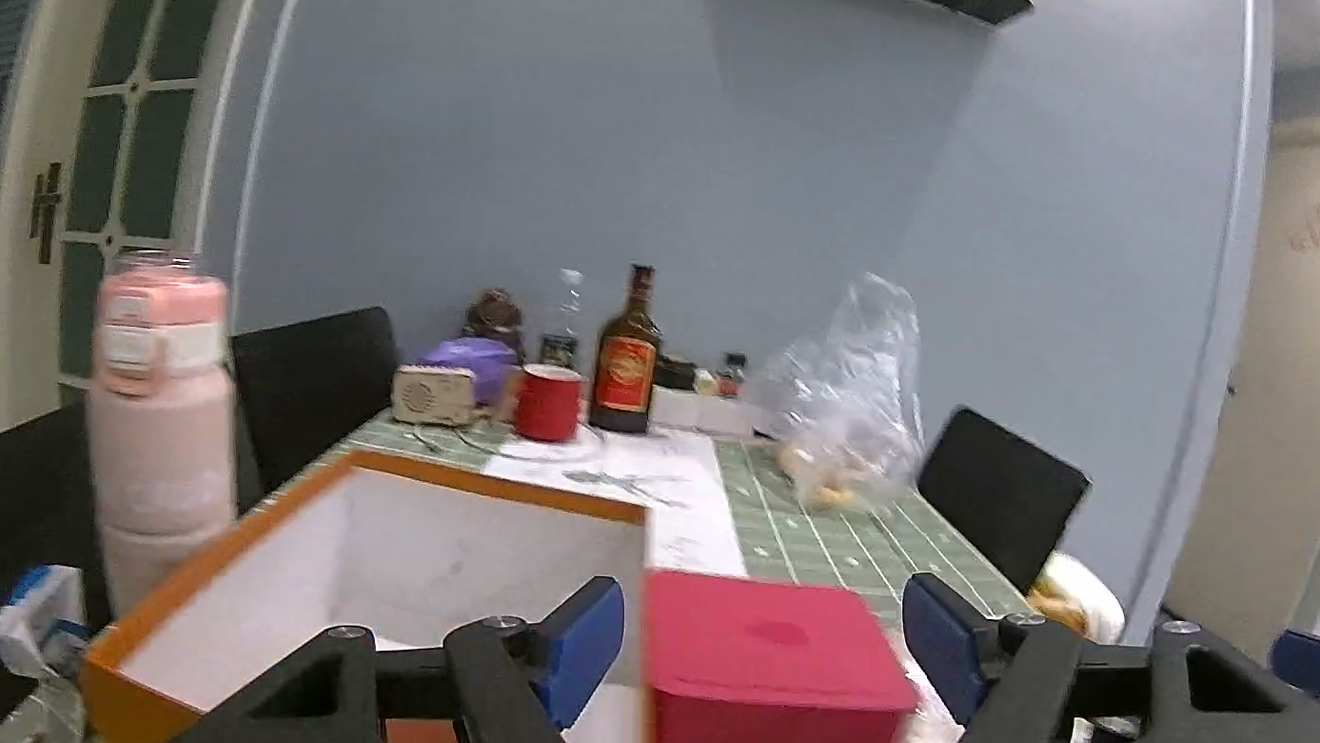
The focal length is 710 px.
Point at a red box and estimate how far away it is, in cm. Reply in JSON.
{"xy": [772, 684], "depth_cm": 26.8}
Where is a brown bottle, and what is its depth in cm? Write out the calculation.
Pixel: (629, 340)
Opposite edges: (599, 343), (658, 353)
Span in pixels = sqrt((658 - 599)^2 + (353 - 343)^2) = 60 px
Actual span: about 8.6 cm
Distance from the camera = focal length * actual span / span in pixels = 710 * 8.6 / 60 = 101.8 cm
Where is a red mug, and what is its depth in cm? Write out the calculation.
Pixel: (550, 391)
Opposite edges: (516, 399), (578, 407)
Span in pixels = sqrt((578 - 516)^2 + (407 - 399)^2) = 63 px
Actual span: about 8.2 cm
Distance from the camera = focal length * actual span / span in pixels = 710 * 8.2 / 63 = 92.4 cm
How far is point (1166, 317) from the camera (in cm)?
133.3
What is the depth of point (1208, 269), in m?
1.327
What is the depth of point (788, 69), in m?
1.100
